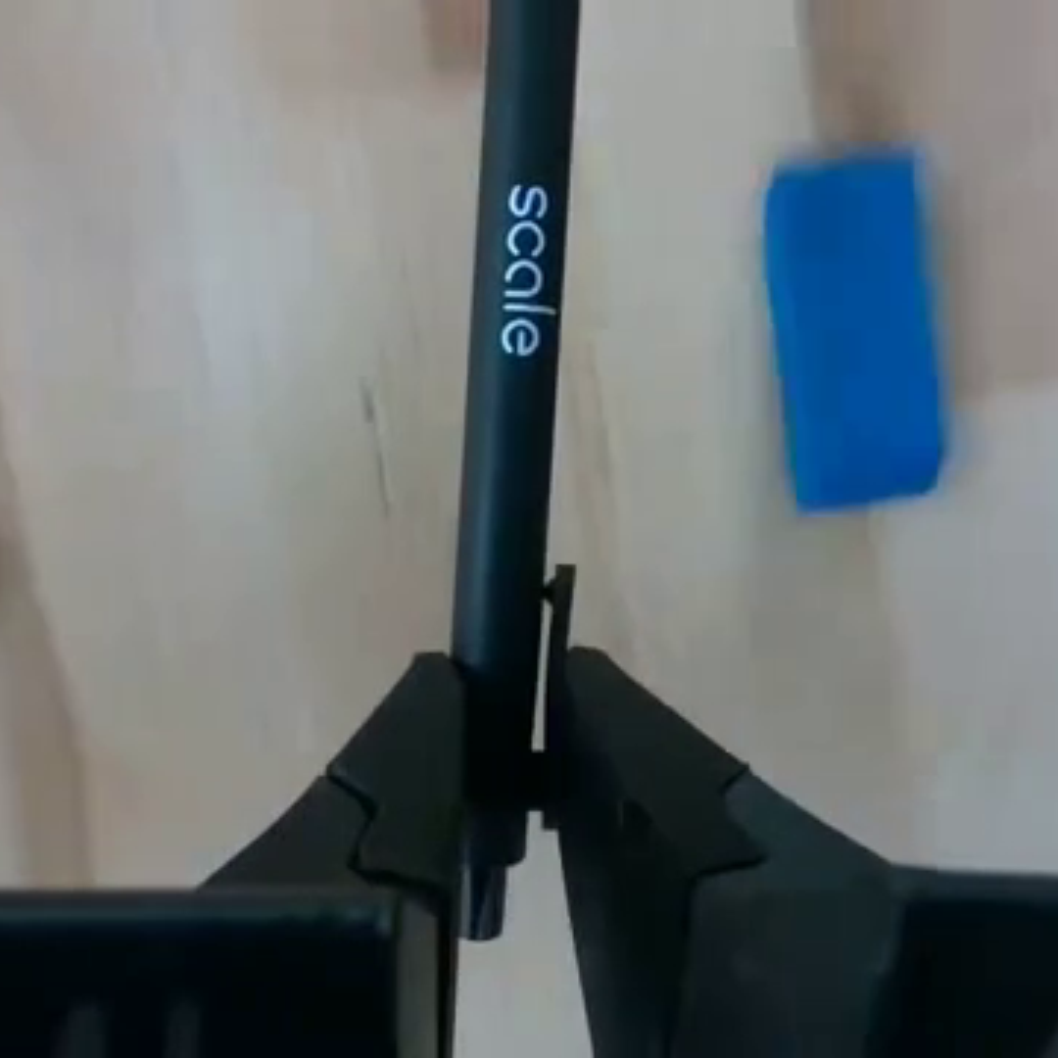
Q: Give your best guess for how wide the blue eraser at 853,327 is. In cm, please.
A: 2.5 centimetres
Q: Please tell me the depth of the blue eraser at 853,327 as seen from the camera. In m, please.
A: About 0.137 metres.
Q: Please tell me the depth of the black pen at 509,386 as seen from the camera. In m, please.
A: Roughly 0.093 metres.
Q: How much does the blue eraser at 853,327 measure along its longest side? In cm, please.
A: I'd guess 5.1 centimetres.
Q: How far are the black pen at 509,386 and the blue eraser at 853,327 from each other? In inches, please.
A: The distance is about 2.8 inches.
